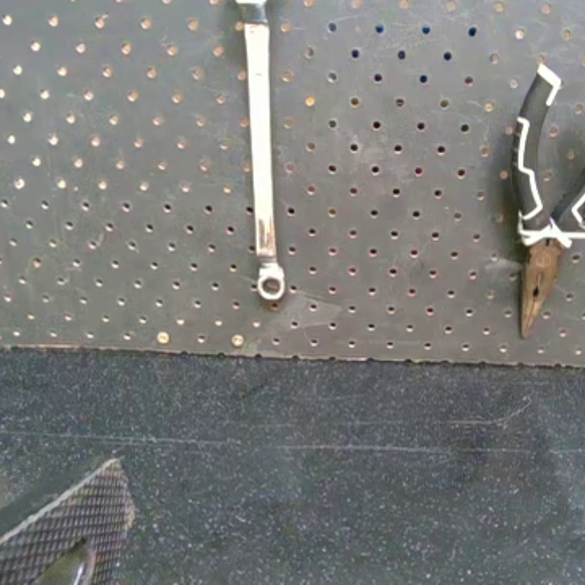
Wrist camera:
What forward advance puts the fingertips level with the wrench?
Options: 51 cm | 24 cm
24 cm
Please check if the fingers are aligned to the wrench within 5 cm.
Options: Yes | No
No
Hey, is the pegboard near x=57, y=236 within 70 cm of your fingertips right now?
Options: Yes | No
Yes
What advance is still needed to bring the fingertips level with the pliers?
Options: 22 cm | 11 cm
22 cm
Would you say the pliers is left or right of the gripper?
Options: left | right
right
